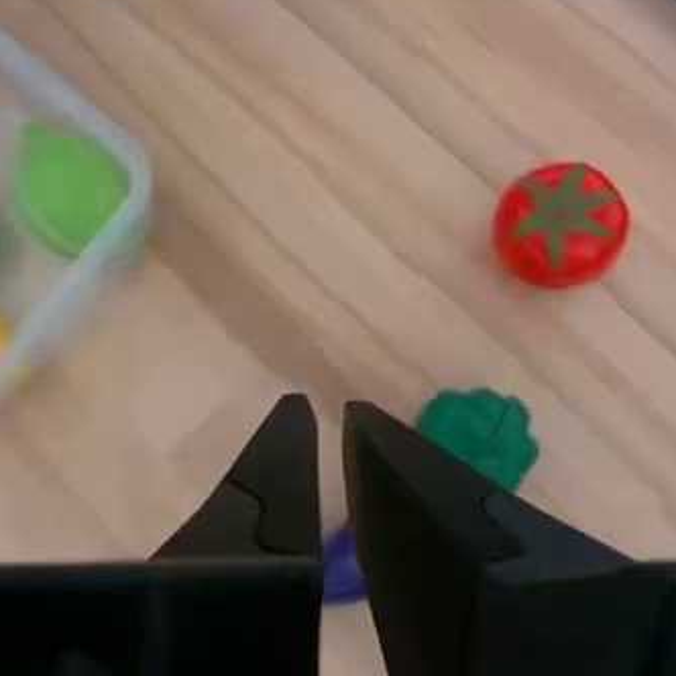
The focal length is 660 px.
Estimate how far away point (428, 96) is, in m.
0.339
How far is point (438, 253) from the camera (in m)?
0.324
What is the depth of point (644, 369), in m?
0.299
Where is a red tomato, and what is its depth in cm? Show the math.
Position in the image: (565, 214)
Edges: (516, 182), (603, 270)
Apparent span = sqrt((603 - 516)^2 + (270 - 182)^2) = 124 px
True span: about 5.2 cm
Distance from the camera = focal length * true span / apparent span = 660 * 5.2 / 124 = 27.7 cm
